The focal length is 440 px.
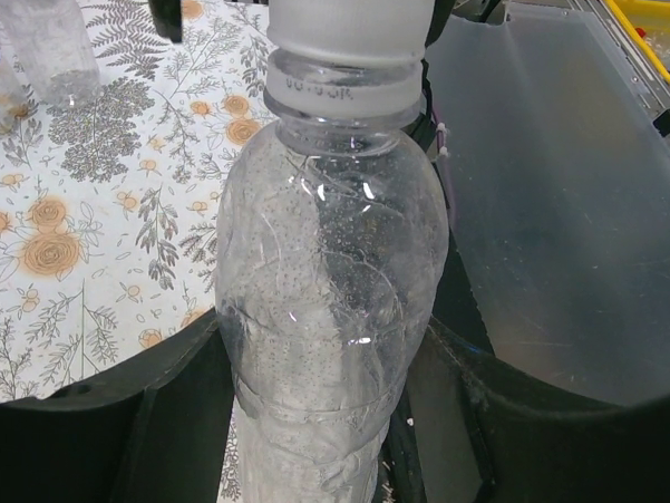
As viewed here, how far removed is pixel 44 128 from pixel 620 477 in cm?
50.8

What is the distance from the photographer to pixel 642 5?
0.842 metres

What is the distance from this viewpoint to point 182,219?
40.1 centimetres

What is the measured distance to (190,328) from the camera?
11.4cm

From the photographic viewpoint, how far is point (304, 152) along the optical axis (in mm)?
87

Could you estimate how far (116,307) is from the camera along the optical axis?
348mm

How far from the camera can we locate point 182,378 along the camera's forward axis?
86mm

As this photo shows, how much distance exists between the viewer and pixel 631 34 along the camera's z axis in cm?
75.2

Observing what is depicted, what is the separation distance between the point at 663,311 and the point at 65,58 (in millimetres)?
656

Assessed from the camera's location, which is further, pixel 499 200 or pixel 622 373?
pixel 499 200

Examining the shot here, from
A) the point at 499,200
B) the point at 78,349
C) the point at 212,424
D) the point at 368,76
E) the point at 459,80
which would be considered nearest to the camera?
the point at 368,76

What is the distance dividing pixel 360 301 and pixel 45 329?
331 millimetres

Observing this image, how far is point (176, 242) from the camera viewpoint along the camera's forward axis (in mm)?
388

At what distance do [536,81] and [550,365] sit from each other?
16.71 inches

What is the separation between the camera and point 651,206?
0.552 meters

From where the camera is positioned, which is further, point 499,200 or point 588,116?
point 588,116

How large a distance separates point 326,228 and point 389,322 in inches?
1.06

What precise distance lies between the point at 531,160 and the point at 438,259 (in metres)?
0.504

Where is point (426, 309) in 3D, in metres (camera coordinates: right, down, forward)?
(0.023, 0.014, 0.109)

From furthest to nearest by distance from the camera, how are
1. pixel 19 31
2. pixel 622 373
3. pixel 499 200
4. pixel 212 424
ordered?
pixel 499 200 > pixel 622 373 > pixel 19 31 > pixel 212 424

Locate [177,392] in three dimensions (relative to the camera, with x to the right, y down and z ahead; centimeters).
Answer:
(-3.1, 2.7, 8.4)

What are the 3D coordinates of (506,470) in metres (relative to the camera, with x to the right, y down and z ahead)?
(0.025, 0.032, 0.062)

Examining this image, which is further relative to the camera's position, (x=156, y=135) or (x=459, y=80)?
(x=459, y=80)
